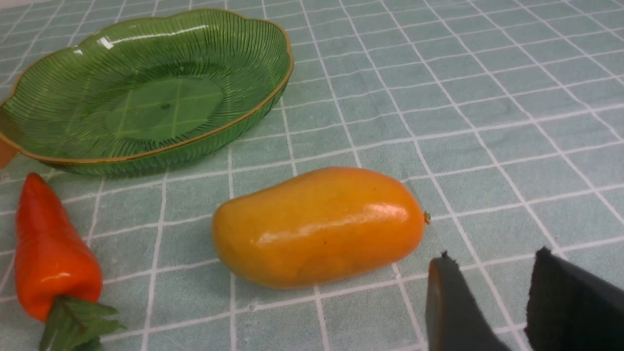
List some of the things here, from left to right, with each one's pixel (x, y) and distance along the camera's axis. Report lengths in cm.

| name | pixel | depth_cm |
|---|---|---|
| orange object | [7, 152] | 37.4 |
| orange object | [52, 261] | 23.4 |
| green glass bowl | [139, 96] | 43.3 |
| orange object | [324, 225] | 22.6 |

